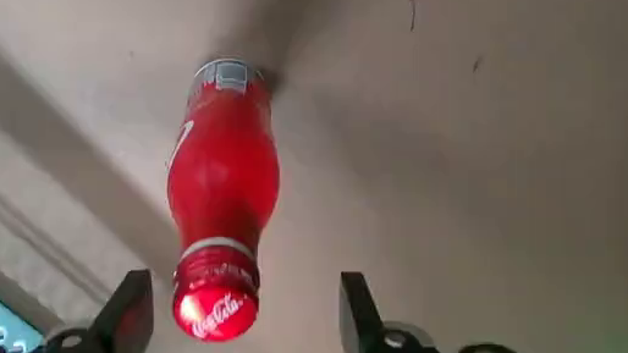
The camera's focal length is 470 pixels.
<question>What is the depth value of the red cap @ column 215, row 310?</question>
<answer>0.147 metres</answer>
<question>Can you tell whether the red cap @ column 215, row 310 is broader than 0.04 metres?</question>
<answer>no</answer>
